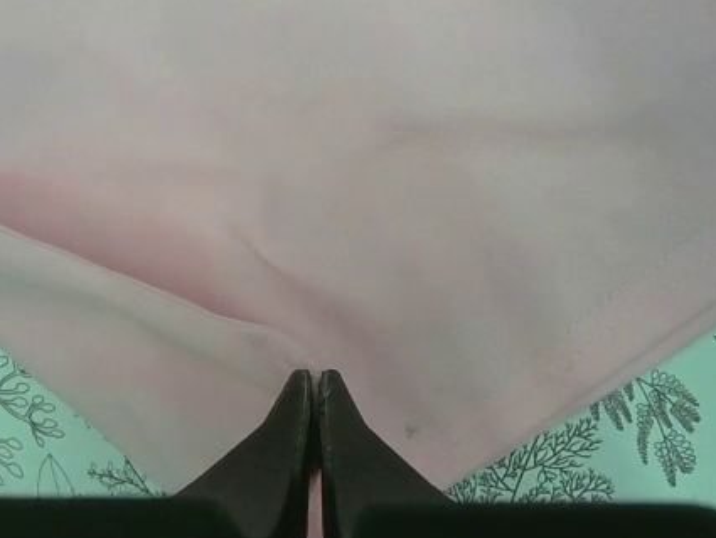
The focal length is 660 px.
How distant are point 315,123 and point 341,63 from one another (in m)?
0.02

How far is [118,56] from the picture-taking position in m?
0.20

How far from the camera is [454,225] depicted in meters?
0.19

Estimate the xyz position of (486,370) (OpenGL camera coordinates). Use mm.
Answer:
(37, -29, -193)

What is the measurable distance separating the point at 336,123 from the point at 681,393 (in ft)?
0.40

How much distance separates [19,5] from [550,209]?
0.17m

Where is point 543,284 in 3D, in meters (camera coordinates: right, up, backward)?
(0.052, -0.004, -0.188)

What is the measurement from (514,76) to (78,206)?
0.14m

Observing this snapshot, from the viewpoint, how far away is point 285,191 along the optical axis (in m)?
0.19

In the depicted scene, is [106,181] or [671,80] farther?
[106,181]

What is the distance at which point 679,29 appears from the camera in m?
0.18

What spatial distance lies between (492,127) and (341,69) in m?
0.04

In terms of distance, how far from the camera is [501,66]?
0.599ft

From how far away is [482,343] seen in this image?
19.2 centimetres

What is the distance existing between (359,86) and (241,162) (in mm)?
40

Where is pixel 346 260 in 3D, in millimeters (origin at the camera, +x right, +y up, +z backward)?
(-4, 2, -195)

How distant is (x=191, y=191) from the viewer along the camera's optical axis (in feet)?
0.65

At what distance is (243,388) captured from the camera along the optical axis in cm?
18.5

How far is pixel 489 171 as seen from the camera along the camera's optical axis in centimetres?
18.6
